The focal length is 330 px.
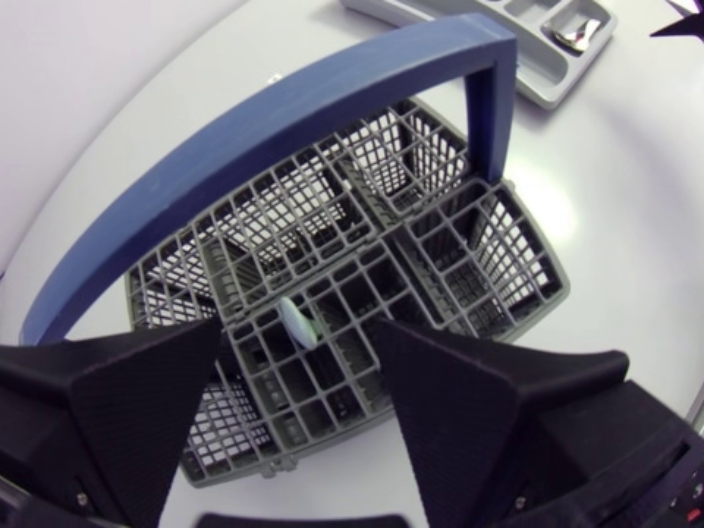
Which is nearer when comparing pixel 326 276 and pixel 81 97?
pixel 326 276

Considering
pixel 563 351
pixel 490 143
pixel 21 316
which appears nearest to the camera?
pixel 490 143

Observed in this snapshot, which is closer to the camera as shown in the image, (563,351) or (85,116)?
(563,351)

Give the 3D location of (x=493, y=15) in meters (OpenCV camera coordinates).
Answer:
(0.179, -0.278, 0.281)

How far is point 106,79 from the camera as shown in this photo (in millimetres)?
395

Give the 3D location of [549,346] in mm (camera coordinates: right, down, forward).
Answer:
(160, 68, 227)

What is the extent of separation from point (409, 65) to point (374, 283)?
103mm

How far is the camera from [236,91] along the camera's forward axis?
37.8cm

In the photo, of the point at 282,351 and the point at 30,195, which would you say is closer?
the point at 282,351

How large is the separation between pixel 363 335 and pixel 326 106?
10.3 cm

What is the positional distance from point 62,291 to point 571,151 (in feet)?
1.236

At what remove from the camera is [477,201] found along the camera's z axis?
0.151m

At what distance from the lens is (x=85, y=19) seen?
0.939ft

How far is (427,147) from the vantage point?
162mm

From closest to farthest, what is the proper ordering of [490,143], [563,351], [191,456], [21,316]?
[490,143] < [191,456] < [563,351] < [21,316]

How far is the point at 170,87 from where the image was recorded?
0.423m

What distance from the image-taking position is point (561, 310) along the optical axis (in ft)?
0.763

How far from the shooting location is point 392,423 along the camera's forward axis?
239mm

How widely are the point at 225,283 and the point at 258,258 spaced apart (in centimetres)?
2.4

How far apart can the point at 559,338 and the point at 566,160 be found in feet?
0.535

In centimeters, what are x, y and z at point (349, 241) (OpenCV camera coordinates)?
(-0.1, -1.1, 15.8)

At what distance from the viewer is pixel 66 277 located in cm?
6.8

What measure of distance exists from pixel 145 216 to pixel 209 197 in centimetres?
1.6
